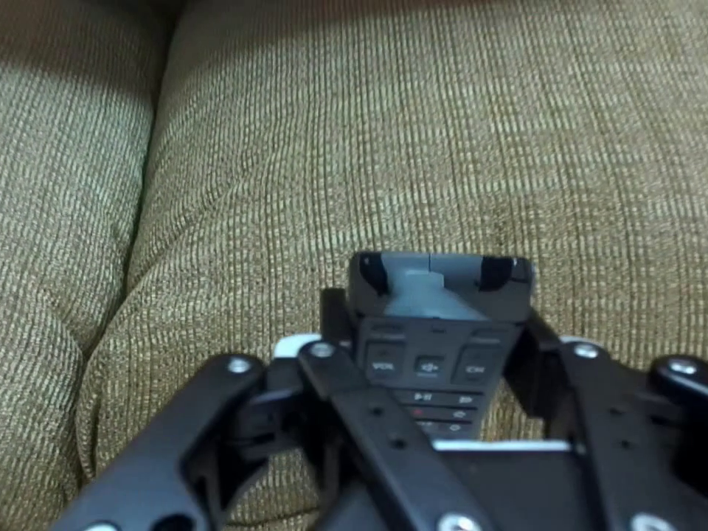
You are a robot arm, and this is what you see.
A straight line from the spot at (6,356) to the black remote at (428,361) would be 23.2 cm long.
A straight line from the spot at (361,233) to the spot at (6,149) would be 21.6 cm long.
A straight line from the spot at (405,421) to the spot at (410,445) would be 0.6 cm long.
